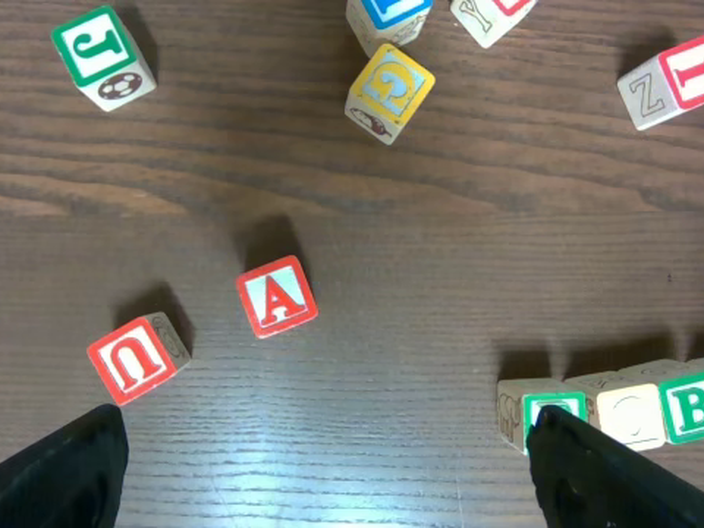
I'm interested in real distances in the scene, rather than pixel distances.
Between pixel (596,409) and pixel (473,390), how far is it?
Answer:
Approx. 0.056 m
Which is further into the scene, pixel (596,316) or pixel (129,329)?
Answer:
Pixel (596,316)
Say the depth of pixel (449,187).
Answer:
Approx. 0.254 m
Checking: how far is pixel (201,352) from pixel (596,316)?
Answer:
Approx. 0.208 m
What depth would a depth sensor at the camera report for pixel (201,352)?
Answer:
Approx. 0.239 m
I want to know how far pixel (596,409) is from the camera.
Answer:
Approx. 0.226 m
